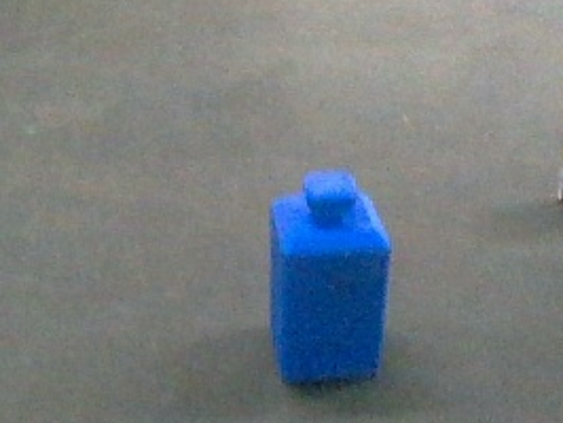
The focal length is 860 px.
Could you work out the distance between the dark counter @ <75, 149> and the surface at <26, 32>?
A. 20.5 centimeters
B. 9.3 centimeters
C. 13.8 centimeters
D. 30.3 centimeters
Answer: D.
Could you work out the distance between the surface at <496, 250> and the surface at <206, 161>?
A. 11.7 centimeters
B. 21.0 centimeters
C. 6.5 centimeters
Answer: B.
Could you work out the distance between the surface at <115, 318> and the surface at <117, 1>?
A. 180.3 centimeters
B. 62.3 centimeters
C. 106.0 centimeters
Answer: B.
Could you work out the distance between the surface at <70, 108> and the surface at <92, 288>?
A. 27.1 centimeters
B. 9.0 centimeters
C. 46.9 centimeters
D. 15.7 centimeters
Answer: A.
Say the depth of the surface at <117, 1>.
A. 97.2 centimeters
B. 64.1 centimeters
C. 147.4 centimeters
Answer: A.
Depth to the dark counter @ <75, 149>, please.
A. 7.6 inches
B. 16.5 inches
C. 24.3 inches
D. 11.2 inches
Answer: C.
